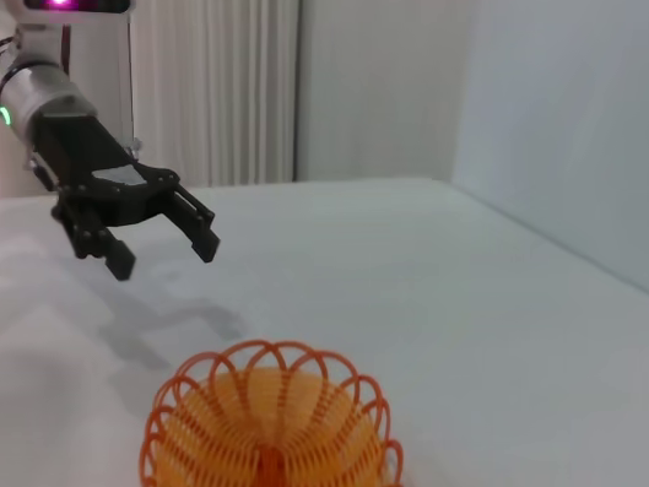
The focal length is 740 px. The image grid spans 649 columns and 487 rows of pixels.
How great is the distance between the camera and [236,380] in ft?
1.425

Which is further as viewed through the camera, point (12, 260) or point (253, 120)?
point (253, 120)

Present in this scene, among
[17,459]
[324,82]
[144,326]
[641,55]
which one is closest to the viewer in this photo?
[17,459]

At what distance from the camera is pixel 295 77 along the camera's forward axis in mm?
2154

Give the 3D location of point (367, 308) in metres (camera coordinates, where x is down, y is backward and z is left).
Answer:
(0.053, -0.602, -0.035)

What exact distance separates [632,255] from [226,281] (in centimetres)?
36.5

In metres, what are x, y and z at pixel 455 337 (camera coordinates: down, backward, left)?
(0.071, -0.560, -0.099)

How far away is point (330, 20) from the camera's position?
1864 mm

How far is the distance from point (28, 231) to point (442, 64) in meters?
0.840

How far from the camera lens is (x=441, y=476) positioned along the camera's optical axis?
1.338ft

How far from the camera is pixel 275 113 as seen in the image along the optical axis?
2.167 m

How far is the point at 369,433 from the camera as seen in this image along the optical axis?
1.267 ft

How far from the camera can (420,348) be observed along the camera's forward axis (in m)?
0.541

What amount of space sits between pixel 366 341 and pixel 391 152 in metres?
1.069

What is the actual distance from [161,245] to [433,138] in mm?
791

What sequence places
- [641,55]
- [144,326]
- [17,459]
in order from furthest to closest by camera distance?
[641,55] > [144,326] > [17,459]

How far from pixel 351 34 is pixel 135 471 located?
1.475 meters

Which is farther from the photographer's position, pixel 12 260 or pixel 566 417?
pixel 12 260

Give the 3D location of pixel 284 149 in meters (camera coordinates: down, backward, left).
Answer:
(-0.284, -2.224, 0.121)

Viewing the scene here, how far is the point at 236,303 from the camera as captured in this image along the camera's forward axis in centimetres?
60.1

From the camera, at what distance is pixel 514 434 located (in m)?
0.447

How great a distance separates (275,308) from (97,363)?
14.8 centimetres

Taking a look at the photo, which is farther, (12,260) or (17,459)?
(12,260)
